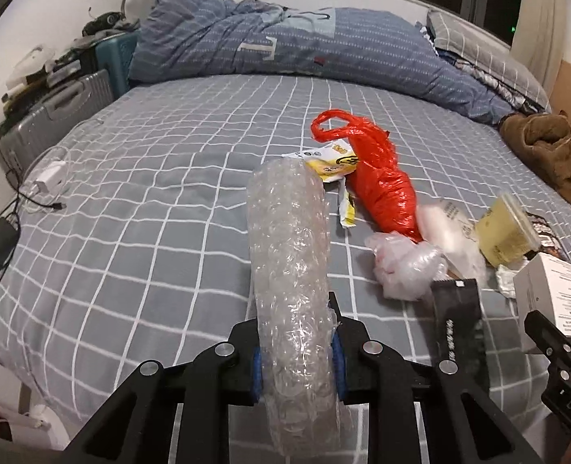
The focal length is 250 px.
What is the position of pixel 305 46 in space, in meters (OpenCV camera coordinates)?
(0.057, -0.599, 0.639)

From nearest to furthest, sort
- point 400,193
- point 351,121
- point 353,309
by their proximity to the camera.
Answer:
point 353,309 → point 400,193 → point 351,121

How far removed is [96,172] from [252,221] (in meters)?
0.38

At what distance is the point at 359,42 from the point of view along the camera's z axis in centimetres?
61.0

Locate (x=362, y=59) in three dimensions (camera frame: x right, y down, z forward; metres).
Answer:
(0.238, -0.562, 0.640)

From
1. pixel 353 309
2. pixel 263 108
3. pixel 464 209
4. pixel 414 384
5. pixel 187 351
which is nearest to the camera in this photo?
pixel 414 384

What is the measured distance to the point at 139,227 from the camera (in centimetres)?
23.6

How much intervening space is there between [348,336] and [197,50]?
3.031 feet

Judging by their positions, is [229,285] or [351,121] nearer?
[229,285]

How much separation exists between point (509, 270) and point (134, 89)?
111.4 cm

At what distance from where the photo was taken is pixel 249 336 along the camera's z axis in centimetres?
8.6

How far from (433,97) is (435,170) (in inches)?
22.60

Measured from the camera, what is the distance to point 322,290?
0.09 meters

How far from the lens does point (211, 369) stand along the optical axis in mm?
65

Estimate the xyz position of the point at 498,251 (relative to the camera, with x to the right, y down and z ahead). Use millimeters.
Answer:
(239, 19, 205)

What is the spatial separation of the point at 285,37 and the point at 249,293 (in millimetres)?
813

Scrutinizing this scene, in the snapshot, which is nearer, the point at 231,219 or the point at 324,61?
the point at 231,219

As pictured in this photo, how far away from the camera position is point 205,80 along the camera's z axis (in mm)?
696

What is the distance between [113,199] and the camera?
0.879 feet

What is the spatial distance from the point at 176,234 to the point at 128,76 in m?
0.88

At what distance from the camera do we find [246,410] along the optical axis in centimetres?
13.5

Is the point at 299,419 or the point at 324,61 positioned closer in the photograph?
the point at 299,419

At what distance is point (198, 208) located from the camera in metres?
0.26
